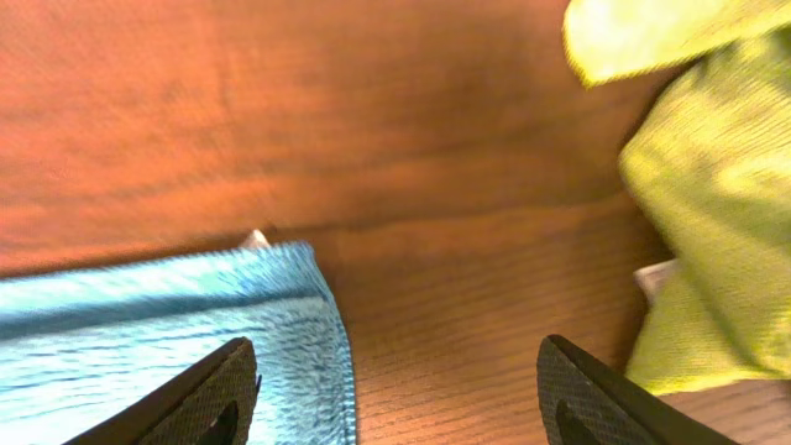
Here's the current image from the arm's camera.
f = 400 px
The blue terry cloth located at <108, 328> lies at roughly 147 mm from the camera.
Distance from the claw tips to the green cloth located at <707, 153> is estimated at 158 mm.
Compared with the jaws, the blue terry cloth located at <108, 328> is off to the left.
